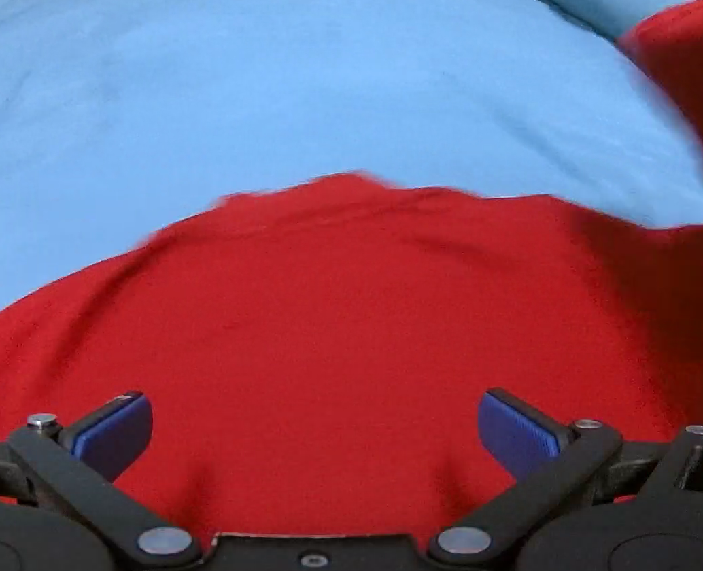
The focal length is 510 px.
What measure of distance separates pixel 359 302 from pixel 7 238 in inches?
9.78

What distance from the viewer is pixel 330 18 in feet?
1.805

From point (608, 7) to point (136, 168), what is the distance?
0.574 m

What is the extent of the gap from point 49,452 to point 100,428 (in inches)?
1.02

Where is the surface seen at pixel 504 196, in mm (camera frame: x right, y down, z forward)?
(108, -61, 339)

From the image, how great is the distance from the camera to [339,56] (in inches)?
18.87

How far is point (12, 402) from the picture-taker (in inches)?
8.34

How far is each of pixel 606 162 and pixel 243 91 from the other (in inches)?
12.67

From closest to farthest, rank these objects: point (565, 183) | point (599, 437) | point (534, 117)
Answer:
point (599, 437) → point (565, 183) → point (534, 117)

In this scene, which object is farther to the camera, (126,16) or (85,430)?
(126,16)

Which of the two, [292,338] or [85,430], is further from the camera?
[292,338]

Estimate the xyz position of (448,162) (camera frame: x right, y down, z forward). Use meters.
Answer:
(0.072, -0.090, 0.362)

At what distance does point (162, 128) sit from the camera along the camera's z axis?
0.382m

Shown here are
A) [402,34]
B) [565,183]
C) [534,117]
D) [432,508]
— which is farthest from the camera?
[402,34]

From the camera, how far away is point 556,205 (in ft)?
1.059

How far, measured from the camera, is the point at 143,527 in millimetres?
62

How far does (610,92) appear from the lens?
17.73 inches

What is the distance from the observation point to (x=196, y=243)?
0.944ft

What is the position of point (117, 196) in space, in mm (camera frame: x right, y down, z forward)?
(-164, -63, 323)

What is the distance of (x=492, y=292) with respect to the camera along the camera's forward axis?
276 millimetres

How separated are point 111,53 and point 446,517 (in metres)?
0.568

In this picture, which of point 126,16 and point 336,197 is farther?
point 126,16
